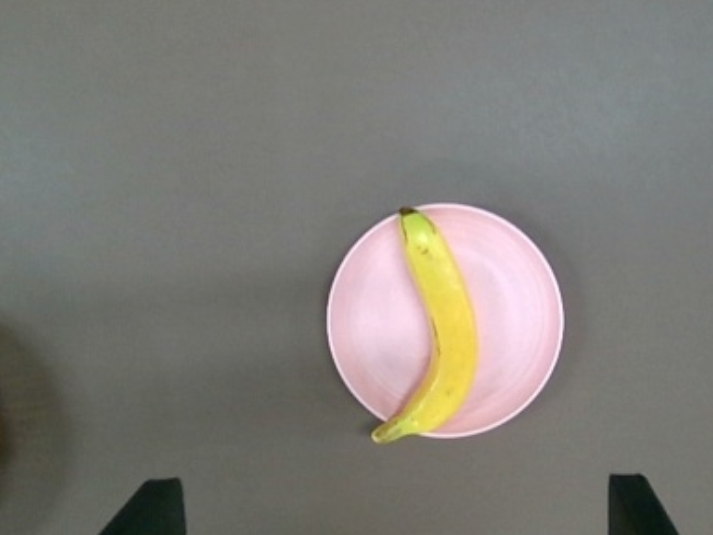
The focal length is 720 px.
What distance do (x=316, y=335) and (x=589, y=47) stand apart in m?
0.338

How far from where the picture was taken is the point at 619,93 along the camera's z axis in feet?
1.879

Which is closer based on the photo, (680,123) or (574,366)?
(680,123)

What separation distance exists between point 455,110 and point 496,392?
0.241 metres

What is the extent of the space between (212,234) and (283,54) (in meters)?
0.166

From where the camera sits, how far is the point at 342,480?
2.132 ft

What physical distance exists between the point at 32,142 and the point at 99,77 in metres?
0.082

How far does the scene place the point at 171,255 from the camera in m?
0.647

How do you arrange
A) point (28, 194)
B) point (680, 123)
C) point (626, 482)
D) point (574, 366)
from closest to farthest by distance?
1. point (626, 482)
2. point (680, 123)
3. point (574, 366)
4. point (28, 194)

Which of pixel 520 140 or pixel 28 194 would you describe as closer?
pixel 520 140

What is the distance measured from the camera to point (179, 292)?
0.650 metres

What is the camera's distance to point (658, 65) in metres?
0.565

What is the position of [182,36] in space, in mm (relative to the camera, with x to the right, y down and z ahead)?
(-146, -197, 622)

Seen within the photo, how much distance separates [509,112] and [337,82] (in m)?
0.148

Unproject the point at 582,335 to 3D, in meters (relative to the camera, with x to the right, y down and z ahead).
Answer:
(0.193, 0.058, 0.602)

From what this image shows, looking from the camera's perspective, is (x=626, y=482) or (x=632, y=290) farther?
(x=632, y=290)

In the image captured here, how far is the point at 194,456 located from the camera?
2.188 ft

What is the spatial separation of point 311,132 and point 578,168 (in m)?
0.229

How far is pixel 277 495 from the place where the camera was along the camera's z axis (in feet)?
2.166

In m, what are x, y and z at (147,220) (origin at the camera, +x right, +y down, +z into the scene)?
(-0.179, -0.042, 0.646)

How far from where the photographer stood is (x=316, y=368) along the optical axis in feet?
2.102

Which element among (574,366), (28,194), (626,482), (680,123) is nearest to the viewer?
(626,482)

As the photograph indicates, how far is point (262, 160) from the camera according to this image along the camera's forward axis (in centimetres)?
62.5
